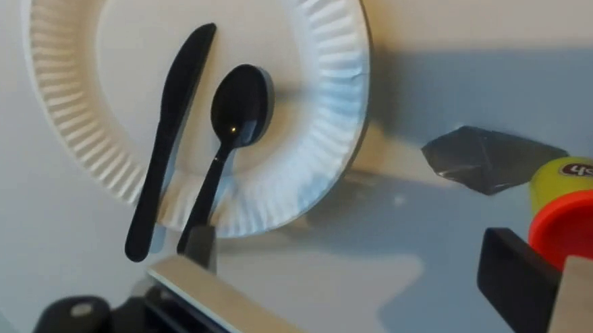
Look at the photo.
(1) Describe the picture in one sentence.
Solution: A gripper is over a pale surface holding a white paper plate with a black plastic knife and spoon on it, a piece of grey tape, and a yellow container with a red lid at the right edge.
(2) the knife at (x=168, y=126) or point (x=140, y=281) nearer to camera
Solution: The knife at (x=168, y=126).
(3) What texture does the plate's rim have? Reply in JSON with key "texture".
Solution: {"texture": "ridged"}
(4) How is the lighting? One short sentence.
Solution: The lighting is uneven, with warm bright patches and bluish shadows.
